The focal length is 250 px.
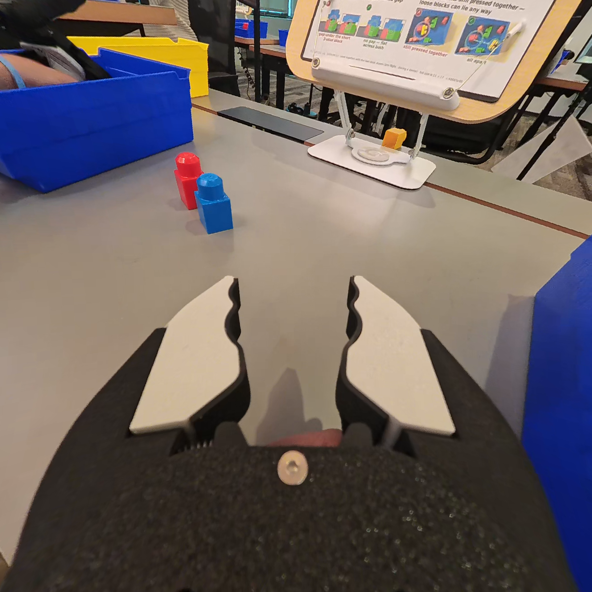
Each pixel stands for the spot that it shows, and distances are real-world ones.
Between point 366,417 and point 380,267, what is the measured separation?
236mm

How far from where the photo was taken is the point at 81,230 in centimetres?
27.4

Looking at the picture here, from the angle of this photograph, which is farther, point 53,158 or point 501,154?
point 501,154

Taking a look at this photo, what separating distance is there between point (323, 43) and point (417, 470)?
1.706 ft

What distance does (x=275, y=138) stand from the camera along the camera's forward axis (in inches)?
20.64

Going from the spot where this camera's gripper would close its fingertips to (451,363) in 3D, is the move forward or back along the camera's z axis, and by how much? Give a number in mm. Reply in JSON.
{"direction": "back", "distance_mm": 67}

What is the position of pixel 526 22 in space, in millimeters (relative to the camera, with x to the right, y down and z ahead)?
(259, -307, 279)

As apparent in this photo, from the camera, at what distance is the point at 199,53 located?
621mm

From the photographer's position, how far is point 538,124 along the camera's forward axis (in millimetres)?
1745

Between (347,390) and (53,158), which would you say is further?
(53,158)

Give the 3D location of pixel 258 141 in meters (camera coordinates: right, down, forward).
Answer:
(-0.077, -0.316, 0.507)

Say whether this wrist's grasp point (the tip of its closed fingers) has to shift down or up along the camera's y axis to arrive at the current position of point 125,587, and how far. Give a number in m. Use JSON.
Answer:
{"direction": "down", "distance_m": 0.052}

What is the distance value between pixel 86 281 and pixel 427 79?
1.520ft

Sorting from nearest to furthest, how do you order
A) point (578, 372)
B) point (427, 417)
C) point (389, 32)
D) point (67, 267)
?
point (427, 417), point (578, 372), point (67, 267), point (389, 32)

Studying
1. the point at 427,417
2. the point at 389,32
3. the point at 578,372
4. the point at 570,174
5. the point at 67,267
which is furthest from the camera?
the point at 570,174

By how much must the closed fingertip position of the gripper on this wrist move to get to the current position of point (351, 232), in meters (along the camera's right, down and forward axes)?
(0.072, -0.072, 0.178)

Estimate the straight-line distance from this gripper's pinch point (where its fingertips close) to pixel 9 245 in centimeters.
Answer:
30.8

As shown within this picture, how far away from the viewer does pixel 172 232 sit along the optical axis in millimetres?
289

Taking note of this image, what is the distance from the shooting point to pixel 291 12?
4.767 metres

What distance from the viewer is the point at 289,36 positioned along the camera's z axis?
1.273ft

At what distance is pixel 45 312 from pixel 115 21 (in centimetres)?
81.5

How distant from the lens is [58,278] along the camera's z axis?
22.8 centimetres

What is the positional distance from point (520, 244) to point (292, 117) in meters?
0.582

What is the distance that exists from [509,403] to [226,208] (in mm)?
316

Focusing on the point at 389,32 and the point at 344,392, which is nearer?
the point at 344,392

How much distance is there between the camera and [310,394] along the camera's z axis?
0.592 feet

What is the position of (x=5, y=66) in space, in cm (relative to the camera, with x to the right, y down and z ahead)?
(-32.9, -26.0, 28.1)
